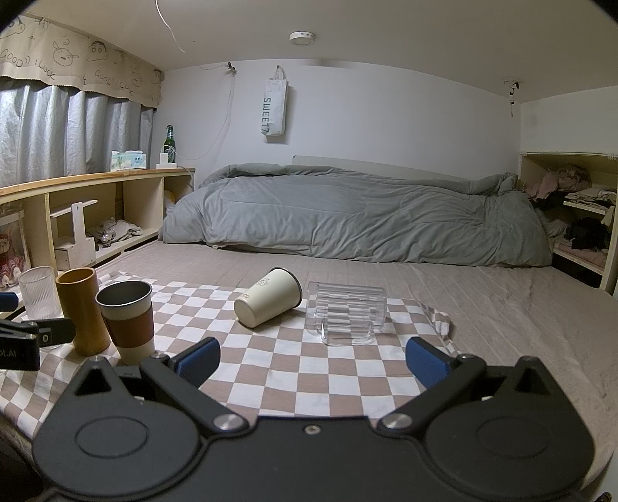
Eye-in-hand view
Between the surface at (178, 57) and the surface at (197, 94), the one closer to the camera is the surface at (178, 57).
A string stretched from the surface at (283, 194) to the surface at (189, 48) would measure 0.958m.
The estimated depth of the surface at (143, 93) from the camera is 1.176m.
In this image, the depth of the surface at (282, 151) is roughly 1.448m.
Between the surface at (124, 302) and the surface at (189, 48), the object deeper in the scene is the surface at (189, 48).
